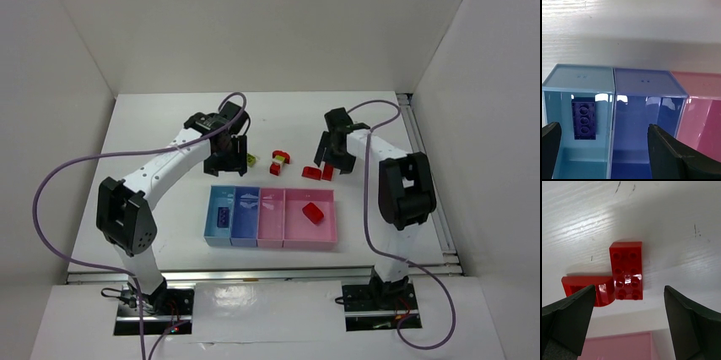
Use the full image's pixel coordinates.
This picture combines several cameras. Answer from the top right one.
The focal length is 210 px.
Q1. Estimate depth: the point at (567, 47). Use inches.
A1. 10.1 inches

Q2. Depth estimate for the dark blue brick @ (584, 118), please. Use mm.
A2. 286 millimeters

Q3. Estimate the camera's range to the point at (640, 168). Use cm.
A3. 33.2 centimeters

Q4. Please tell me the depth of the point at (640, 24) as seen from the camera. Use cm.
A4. 25.5 centimeters

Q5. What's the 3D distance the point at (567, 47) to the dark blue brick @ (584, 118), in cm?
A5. 9.9 centimeters

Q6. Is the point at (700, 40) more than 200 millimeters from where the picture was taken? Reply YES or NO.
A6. YES

